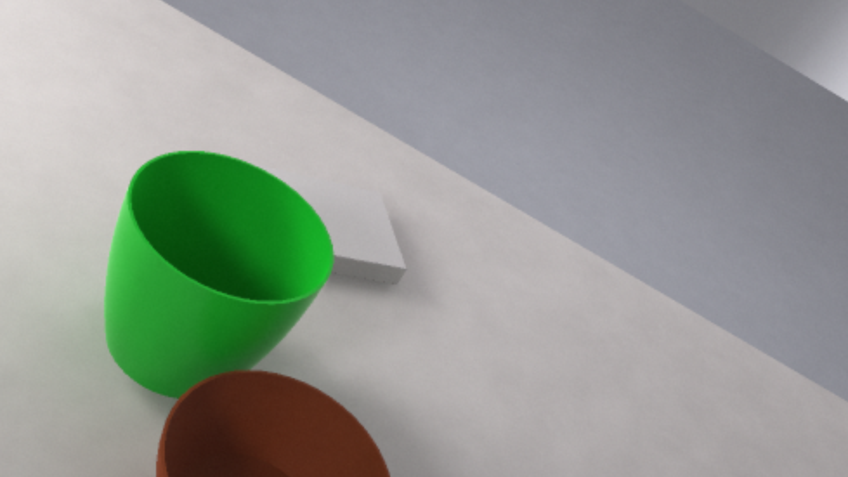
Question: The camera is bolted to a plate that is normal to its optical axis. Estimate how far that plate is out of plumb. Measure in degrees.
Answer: Approx. 33 deg

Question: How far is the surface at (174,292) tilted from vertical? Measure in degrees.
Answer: Approx. 2 deg

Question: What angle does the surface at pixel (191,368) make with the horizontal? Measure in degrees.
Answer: Approx. 78 deg

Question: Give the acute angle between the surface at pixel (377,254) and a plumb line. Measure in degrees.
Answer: Approx. 89 deg

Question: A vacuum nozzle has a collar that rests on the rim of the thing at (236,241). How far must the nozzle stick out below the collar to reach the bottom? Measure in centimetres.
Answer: Approx. 12.7 centimetres

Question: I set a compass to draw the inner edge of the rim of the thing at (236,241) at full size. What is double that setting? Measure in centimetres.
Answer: Approx. 14.7 centimetres

